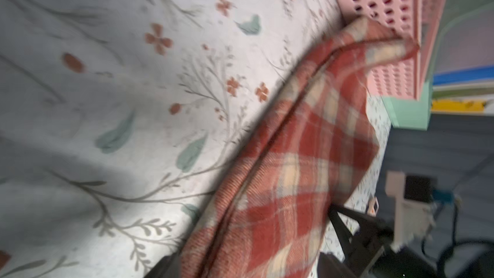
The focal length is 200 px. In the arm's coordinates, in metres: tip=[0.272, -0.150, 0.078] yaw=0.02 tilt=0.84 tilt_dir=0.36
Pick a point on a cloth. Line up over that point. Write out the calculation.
Cloth: pixel (251, 249)
Going straight down, the gripper lands at: (181, 216)
Offset right in the image ~ 0.049 m
Offset up in the image ~ -0.041 m
Image right, in the arm's axes = (cos(yaw), sin(yaw)) = (cos(0.02), sin(0.02)) = (1.000, 0.020)
Image up, in the arm's axes = (-sin(yaw), cos(yaw)) = (-0.020, 1.000)
Move = offset right * image right + offset up * image up = 0.049 * (1.000, 0.020) + (-0.041) * (-0.020, 1.000) = (0.050, -0.040) m
Goal = tip + move = (0.272, -0.150) + (0.050, -0.040) = (0.322, -0.190) m
Length of the move = sqrt(0.050**2 + (-0.040)**2) = 0.064 m
Lined up already (within 0.02 m)? 0.064 >= 0.02, so no
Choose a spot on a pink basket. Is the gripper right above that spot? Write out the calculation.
Pink basket: pixel (403, 4)
Going straight down, the gripper lands at: (181, 216)
Offset right in the image ~ 0.240 m
Offset up in the image ~ 0.174 m
Image right, in the arm's axes = (cos(yaw), sin(yaw)) = (cos(0.02), sin(0.02)) = (1.000, 0.020)
Image up, in the arm's axes = (-sin(yaw), cos(yaw)) = (-0.020, 1.000)
Move = offset right * image right + offset up * image up = 0.240 * (1.000, 0.020) + 0.174 * (-0.020, 1.000) = (0.237, 0.179) m
Goal = tip + move = (0.272, -0.150) + (0.237, 0.179) = (0.509, 0.029) m
Length of the move = sqrt(0.237**2 + 0.179**2) = 0.297 m
Lined up (within 0.02 m)? 0.297 >= 0.02, so no
